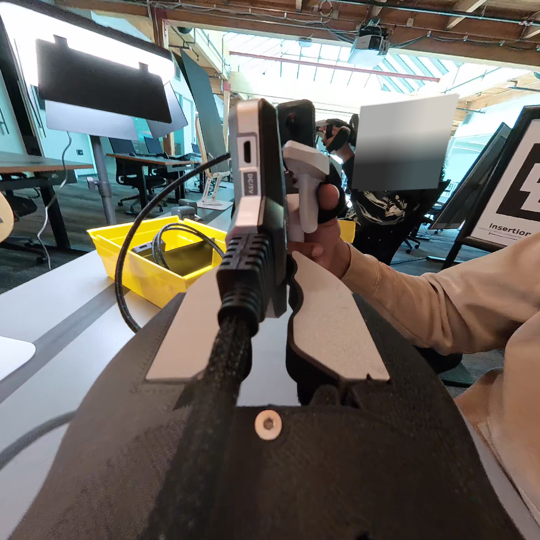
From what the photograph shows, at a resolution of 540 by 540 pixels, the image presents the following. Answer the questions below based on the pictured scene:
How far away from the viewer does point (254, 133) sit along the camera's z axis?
86 millimetres

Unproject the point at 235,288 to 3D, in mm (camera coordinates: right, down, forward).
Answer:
(-11, 6, 73)

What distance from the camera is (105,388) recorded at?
0.197 ft

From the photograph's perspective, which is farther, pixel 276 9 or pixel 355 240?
pixel 276 9

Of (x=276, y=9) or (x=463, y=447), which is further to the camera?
(x=276, y=9)

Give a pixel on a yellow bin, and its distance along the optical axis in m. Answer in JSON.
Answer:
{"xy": [146, 271], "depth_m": 0.384}

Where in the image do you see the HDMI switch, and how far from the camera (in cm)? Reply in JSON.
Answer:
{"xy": [257, 193], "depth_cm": 8.9}

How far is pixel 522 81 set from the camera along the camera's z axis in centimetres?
427.0

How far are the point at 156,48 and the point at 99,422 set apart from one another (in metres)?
0.527

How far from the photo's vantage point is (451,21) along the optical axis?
3.580m

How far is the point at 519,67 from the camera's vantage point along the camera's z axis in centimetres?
376.8

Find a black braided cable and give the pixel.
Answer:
(231, 359)

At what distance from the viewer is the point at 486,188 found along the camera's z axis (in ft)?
1.831

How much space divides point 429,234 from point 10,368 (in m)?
5.177

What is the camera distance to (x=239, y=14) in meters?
3.901

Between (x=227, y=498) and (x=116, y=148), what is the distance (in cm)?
405.9

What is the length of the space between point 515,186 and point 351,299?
711 mm

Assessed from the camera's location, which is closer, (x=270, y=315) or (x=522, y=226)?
(x=270, y=315)

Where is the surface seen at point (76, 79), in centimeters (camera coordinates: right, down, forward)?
(-27.9, -27.4, 32.6)

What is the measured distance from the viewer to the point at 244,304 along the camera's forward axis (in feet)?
0.225

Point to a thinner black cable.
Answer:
(155, 252)

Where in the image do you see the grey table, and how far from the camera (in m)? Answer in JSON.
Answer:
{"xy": [44, 306], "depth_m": 0.389}
